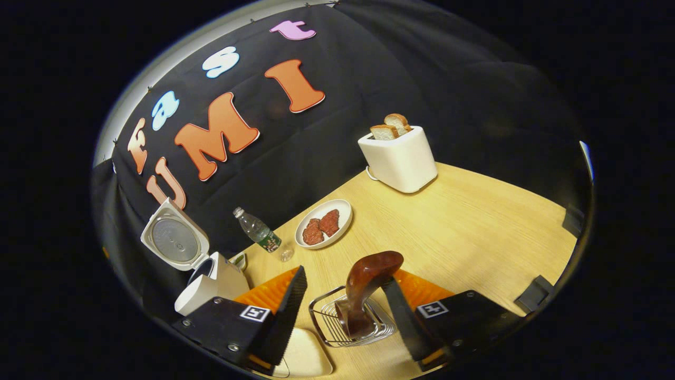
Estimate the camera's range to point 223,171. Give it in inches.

Roughly 23.5 in.

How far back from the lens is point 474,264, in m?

Roughly 0.176 m.

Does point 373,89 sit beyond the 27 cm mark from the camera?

Yes.

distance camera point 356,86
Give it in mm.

Roughly 609 mm.

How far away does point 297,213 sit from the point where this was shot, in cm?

Roughly 76.8 cm.

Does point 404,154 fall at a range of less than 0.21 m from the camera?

No.

